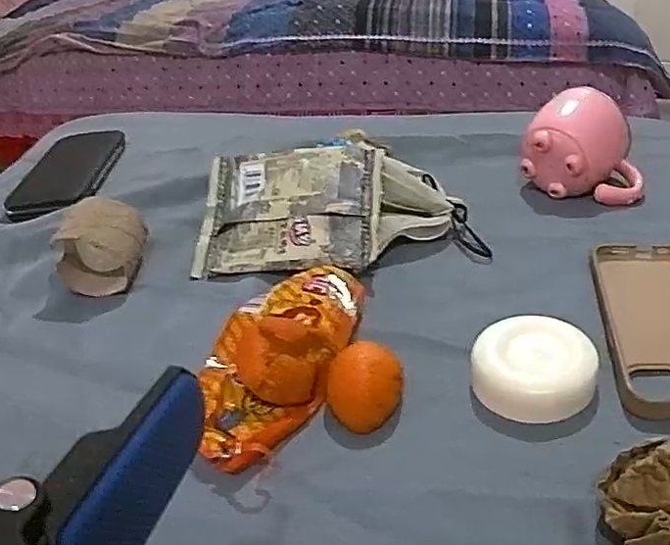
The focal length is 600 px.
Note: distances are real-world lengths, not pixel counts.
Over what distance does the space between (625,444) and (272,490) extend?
0.486ft

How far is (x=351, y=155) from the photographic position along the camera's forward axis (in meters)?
0.40

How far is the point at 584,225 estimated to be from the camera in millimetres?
397

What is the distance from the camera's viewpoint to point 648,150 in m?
0.50

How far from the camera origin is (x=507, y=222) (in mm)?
408

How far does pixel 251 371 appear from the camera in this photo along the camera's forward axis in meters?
0.26

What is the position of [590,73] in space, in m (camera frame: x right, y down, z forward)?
(0.555, -0.435, 1.189)

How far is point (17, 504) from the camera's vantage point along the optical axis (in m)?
0.07

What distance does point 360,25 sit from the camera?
4.229 ft

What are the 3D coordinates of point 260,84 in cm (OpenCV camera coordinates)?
(-18.6, -43.3, 136.9)

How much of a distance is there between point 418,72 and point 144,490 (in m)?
1.30

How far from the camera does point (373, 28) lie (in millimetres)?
1277

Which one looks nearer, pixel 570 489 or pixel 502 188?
pixel 570 489

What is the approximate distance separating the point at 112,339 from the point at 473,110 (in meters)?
1.14

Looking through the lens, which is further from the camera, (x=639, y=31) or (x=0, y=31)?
(x=0, y=31)

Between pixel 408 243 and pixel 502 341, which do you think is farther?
pixel 408 243

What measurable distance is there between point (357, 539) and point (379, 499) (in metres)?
0.02
